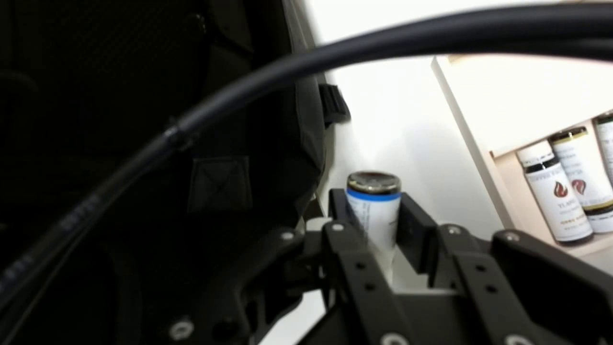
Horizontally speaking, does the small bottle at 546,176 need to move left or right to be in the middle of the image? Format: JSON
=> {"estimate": "left"}
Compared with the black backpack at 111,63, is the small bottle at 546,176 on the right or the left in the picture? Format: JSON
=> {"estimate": "right"}
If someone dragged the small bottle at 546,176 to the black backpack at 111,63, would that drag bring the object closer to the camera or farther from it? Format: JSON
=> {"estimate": "closer"}
